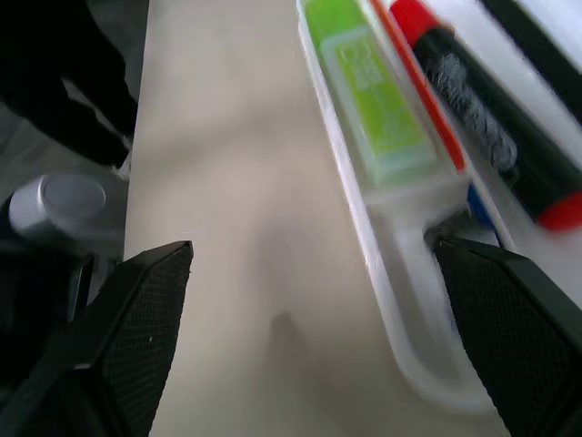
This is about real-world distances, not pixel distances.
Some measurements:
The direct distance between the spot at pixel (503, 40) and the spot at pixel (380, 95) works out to 6.9 cm.
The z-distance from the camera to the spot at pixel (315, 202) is 15.2 cm.
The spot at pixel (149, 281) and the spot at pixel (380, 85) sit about 11.3 cm from each other.
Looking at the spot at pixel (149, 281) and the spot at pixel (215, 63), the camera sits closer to the spot at pixel (149, 281).
